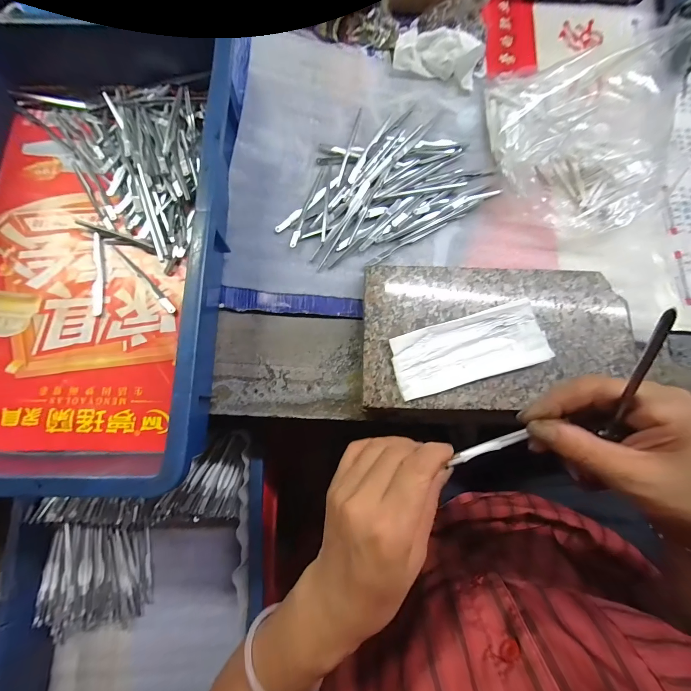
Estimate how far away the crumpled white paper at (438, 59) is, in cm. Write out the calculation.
Opposite edges: (397, 39), (479, 63)
Actual span ≈ 9.9 cm
Span in the image = √((479 − 397)² + (63 − 39)²) = 85 px
Focal length ≈ 310 px
Distance = focal length × actual span ÷ span in the image = 310 × 9.9 ÷ 85 = 36.1 cm
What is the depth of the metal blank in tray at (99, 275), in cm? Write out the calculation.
Opposite edges: (98, 233), (96, 317)
Actual span ≈ 8.5 cm
Span in the image = √((98 − 96)² + (317 − 233)²) = 84 px
Distance = focal length × actual span ÷ span in the image = 310 × 8.5 ÷ 84 = 31.4 cm
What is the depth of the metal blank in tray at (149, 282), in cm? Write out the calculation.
Opposite edges: (116, 245), (175, 314)
Actual span ≈ 9.2 cm
Span in the image = √((175 − 116)² + (314 − 245)²) = 91 px
Distance = focal length × actual span ÷ span in the image = 310 × 9.2 ÷ 91 = 31.3 cm
